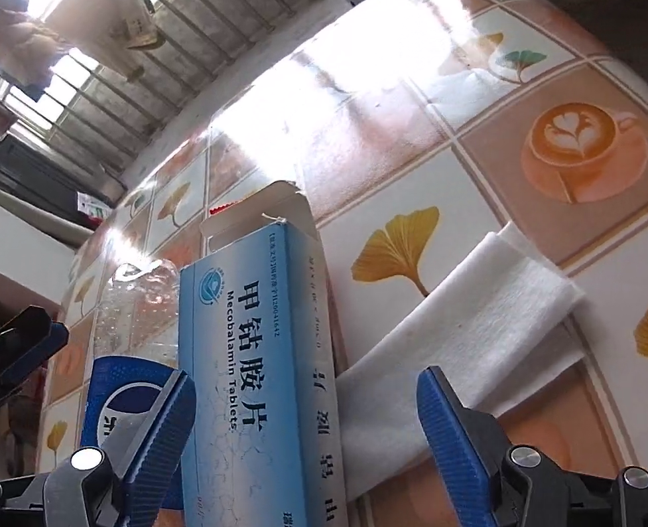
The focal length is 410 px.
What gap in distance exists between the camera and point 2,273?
3.780ft

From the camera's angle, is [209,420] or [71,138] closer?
[209,420]

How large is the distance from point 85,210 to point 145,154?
30.10 inches

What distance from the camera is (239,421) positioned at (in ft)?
0.51

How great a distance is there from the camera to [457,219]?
0.656 ft

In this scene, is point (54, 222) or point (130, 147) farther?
point (130, 147)

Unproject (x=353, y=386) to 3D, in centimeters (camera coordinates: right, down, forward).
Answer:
(1.4, 5.5, 17.9)

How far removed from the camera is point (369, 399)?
173 mm

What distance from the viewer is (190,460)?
0.531ft

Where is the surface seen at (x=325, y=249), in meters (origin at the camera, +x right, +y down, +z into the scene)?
(0.001, -0.009, 0.248)

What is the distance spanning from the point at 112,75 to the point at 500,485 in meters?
2.56

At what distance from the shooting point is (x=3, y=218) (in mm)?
1258

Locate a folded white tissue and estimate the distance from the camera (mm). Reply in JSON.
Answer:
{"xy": [463, 352], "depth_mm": 156}

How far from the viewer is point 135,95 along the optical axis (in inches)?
82.57

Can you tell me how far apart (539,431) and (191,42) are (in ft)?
7.78

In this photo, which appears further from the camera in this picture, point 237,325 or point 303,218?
point 303,218

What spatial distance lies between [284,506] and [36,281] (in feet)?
5.16

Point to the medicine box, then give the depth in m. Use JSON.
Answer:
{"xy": [258, 391], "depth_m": 0.157}

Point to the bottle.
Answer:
(129,372)

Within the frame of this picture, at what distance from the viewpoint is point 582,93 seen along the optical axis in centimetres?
18.2
